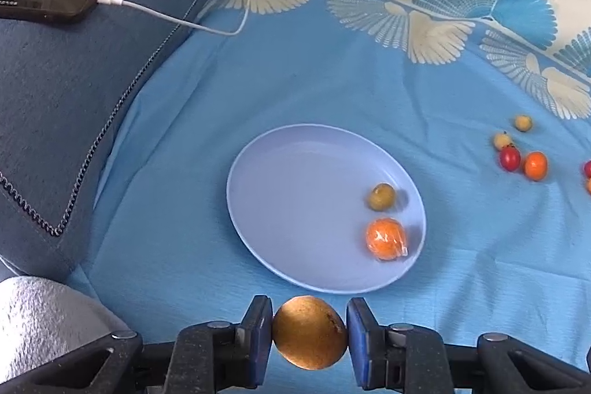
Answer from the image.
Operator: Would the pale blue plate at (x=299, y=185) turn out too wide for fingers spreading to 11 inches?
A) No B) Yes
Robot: A) No
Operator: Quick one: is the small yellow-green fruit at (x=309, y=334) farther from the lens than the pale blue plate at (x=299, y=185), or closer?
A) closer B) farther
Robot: A) closer
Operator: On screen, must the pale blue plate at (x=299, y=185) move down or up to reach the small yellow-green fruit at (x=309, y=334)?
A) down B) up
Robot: A) down
